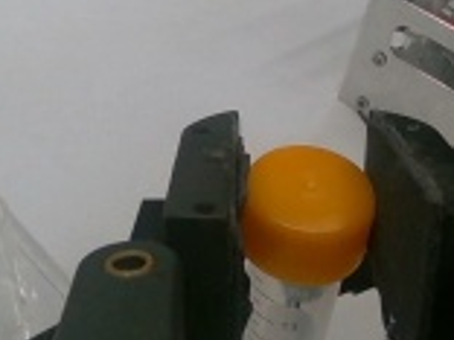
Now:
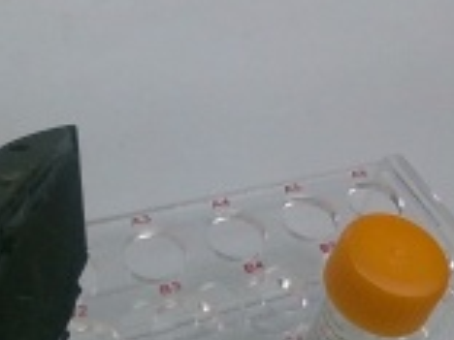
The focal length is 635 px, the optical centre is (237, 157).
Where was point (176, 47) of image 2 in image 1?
out of view
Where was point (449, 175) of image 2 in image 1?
[101, 130]
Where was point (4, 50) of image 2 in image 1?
out of view
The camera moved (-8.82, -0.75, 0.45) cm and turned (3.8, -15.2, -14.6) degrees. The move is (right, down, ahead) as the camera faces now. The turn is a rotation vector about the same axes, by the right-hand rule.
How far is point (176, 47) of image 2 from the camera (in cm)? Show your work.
Same point in image 1: out of view, so can't triangulate
Estimated depth ≈ 36.6 cm
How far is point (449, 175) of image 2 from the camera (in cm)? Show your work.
Same point in image 1: (101, 130)
Lens distortion: small
Without the rotation = (101, 130) rotated by (-3.8, 15.2, 14.6) degrees = (275, 161)
Parallax in x = 275 − 449 = -174 px
Pixels from centre = 275 − 237 = 38 px
Depth = (focal length × move right − pixels from centre × move ahead) / parallax = (635 × (-8.82) − 38 × 0.45) / (-174) = (-5600.7 − 17.1) / (-174) = -5617.8 / (-174) = 32.3 cm
